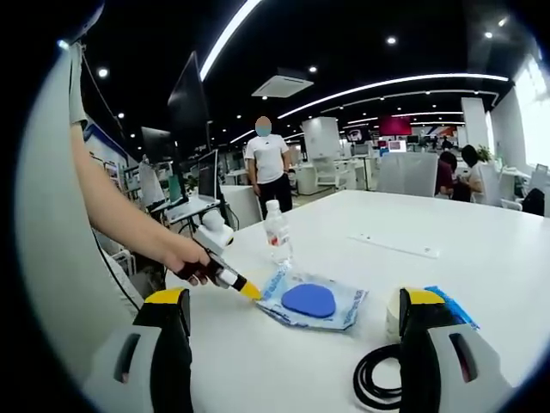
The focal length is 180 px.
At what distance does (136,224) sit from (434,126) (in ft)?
21.770

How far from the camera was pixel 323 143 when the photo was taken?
4.858 m

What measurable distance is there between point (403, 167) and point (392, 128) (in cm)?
232.9

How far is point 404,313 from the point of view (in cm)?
7.5

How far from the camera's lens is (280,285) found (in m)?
0.391

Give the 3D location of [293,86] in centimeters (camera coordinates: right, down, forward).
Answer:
(6.7, -230.6, 285.9)

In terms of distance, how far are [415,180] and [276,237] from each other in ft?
3.115

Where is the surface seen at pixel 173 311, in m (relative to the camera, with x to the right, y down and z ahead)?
(-0.059, 0.051, 0.067)

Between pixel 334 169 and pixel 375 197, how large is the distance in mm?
2243

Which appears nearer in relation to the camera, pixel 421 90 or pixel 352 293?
pixel 352 293

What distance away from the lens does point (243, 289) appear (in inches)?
12.28

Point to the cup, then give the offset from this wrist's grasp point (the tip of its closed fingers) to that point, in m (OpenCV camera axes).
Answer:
(394, 311), offset (0.136, 0.088, 0.069)

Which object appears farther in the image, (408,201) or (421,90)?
(421,90)

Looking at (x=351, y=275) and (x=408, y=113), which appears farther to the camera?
(x=408, y=113)

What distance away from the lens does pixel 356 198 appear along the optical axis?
100.8 cm

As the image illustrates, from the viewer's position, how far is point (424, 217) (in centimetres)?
59.4

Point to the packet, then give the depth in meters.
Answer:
(312, 301), 0.326 meters

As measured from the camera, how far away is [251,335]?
0.267 meters

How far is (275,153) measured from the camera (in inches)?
75.18
